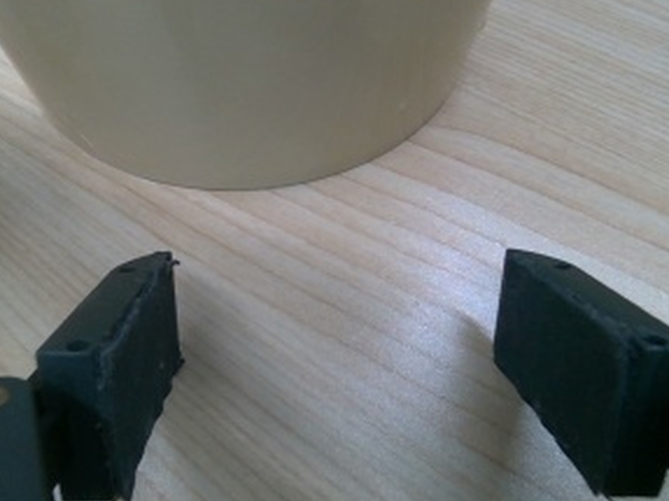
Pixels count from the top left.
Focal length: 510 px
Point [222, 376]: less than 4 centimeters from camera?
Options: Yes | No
No
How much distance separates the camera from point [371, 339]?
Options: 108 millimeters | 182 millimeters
108 millimeters
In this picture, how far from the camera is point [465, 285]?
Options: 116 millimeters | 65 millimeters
116 millimeters
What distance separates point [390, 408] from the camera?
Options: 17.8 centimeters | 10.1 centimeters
10.1 centimeters
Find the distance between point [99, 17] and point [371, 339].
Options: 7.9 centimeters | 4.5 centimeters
7.9 centimeters
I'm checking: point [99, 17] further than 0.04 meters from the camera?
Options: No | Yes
Yes
